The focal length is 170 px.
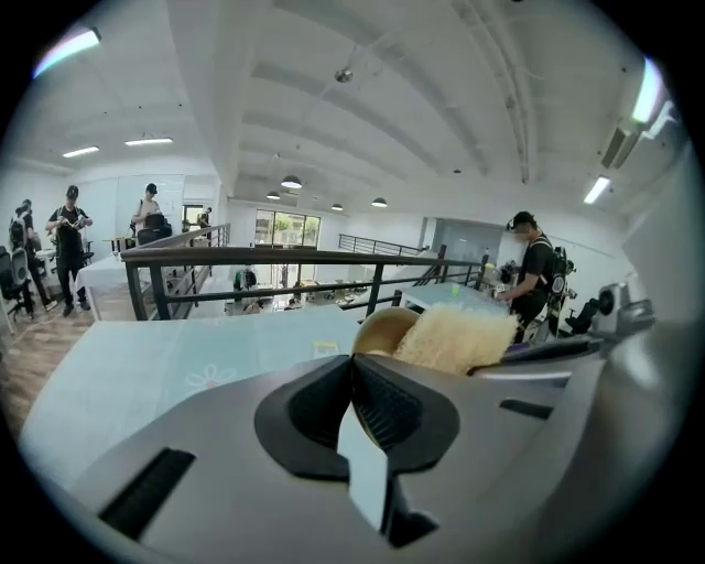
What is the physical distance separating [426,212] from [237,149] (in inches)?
234.19

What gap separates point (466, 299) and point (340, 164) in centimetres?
528.3

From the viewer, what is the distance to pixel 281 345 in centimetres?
51.8

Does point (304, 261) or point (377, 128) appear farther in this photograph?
point (377, 128)

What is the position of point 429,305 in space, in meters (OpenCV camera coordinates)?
(0.579, 0.224, 1.139)

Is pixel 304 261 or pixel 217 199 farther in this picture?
pixel 217 199

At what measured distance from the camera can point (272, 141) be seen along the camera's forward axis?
3.32m

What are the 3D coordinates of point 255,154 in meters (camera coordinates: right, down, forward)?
(-2.775, -3.523, 3.818)

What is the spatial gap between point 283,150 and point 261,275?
4849 mm

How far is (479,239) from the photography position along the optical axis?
4426 mm

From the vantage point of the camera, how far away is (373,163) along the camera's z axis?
4487mm

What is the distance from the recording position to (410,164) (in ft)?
14.16

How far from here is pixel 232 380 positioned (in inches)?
13.33

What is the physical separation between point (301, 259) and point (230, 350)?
566 millimetres

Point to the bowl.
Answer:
[380,329]

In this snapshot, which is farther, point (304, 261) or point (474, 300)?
point (474, 300)

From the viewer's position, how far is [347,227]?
7.30m

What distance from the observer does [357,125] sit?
9.357 ft
